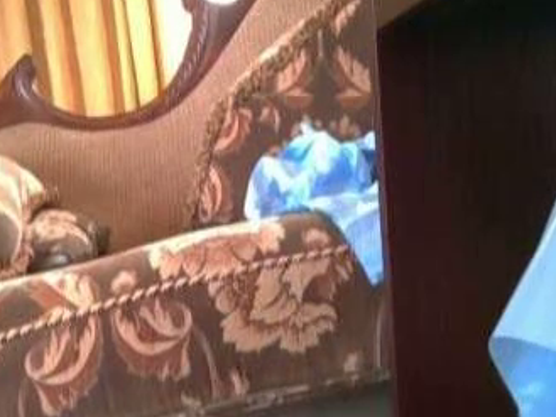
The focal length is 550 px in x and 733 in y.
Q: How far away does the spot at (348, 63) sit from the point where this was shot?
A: 1.66 m
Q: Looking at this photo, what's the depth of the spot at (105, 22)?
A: 2.25 m
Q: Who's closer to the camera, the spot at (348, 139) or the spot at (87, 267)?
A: The spot at (87, 267)
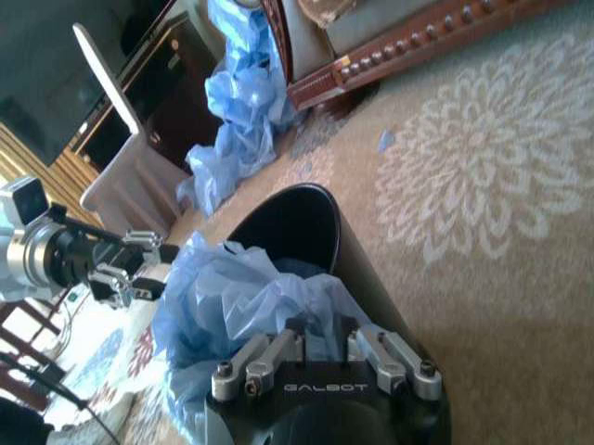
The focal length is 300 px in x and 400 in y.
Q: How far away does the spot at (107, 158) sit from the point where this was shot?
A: 2.17 m
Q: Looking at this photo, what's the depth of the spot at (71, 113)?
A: 2.39 m
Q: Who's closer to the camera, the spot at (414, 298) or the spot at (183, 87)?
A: The spot at (414, 298)
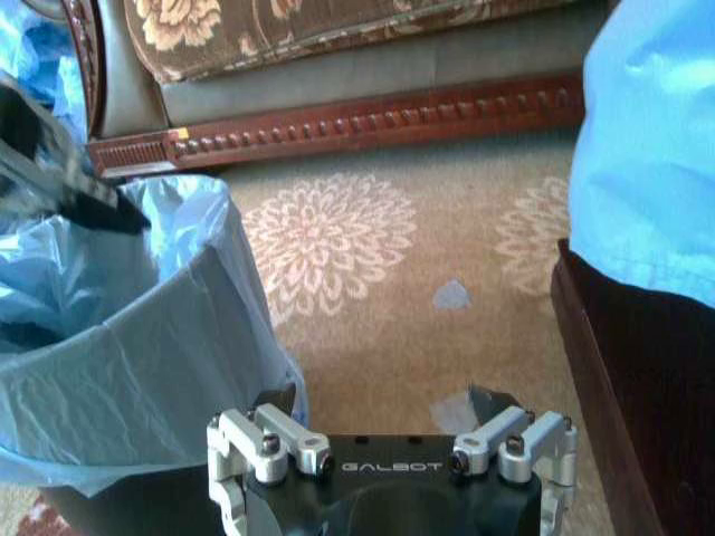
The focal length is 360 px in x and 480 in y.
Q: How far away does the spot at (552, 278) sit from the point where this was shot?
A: 0.56 m
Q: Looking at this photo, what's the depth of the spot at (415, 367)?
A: 0.52 m
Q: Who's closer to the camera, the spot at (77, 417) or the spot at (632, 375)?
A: The spot at (77, 417)
